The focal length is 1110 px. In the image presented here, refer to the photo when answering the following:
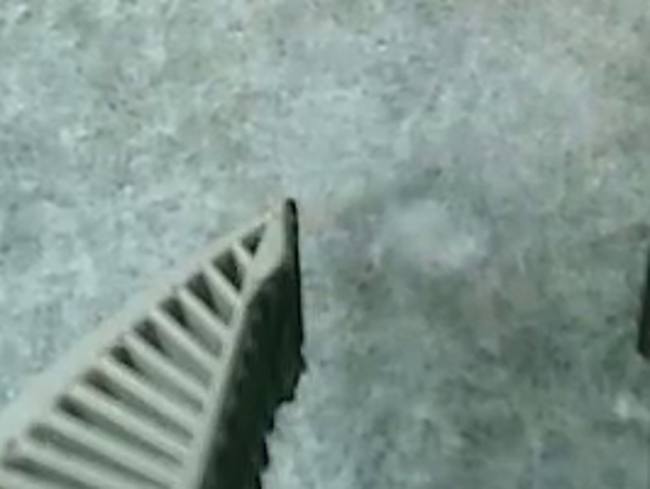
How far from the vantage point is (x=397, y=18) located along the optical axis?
0.113 m

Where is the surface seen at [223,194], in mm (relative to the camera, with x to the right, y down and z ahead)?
(-10, -5, 114)

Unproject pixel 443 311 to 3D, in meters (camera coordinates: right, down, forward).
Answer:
(0.012, 0.007, 0.114)

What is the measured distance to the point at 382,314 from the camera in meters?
0.114

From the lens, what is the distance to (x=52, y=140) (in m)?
0.115

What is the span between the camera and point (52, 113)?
115mm

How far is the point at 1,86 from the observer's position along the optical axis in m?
0.115

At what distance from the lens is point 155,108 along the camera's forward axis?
0.376 feet

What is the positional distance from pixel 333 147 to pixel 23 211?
1.26 inches

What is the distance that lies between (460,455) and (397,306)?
0.63 inches

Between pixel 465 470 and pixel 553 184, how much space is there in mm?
30

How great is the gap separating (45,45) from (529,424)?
63 millimetres

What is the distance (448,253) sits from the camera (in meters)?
0.113

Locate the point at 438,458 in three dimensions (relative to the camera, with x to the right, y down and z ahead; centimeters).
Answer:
(1.1, 2.1, 11.4)

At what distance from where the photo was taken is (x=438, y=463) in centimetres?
11.4

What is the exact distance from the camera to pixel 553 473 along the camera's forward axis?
0.373 feet

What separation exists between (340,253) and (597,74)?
3.2cm
